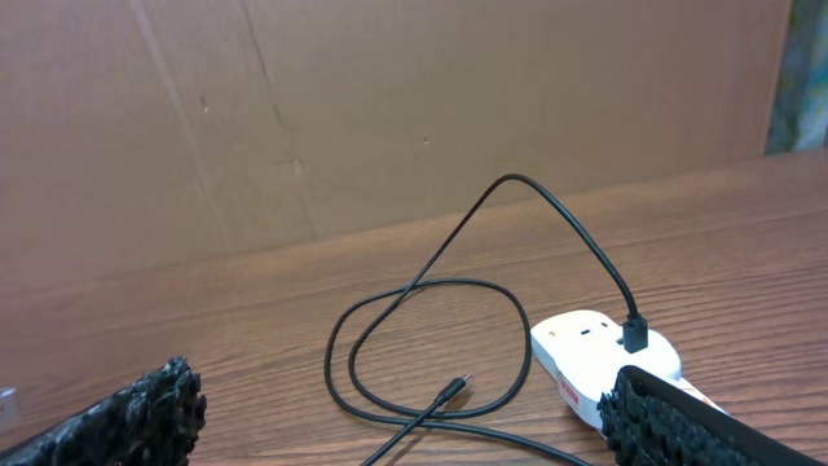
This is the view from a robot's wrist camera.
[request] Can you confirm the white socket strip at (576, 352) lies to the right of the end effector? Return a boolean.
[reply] True
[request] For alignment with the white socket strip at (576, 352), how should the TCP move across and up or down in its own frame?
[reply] Right 106 mm and down 112 mm.
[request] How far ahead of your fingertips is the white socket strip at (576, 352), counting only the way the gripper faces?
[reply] 142 mm.
